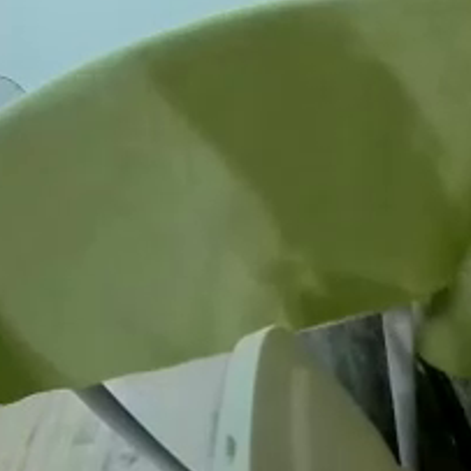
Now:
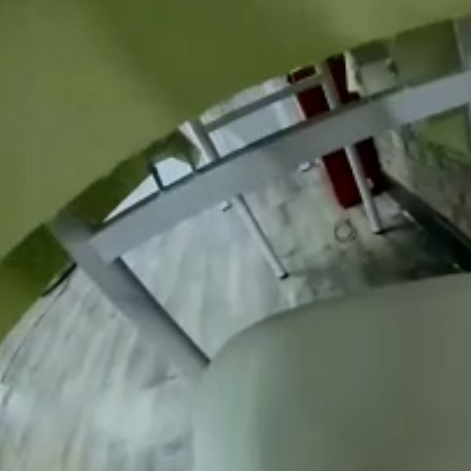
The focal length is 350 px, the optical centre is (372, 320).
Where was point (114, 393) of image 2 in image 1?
hidden
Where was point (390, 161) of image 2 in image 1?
hidden
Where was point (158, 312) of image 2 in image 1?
[121, 413]
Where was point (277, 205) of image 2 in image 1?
hidden
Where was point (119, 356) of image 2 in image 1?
hidden
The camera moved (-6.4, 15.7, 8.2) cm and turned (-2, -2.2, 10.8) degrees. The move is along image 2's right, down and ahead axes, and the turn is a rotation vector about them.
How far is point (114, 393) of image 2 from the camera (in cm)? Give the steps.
Same point in image 1: hidden, so can't triangulate
Depth by eye ≈ 99.4 cm
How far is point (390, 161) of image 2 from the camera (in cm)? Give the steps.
Same point in image 1: hidden, so can't triangulate
Depth by eye ≈ 107.3 cm
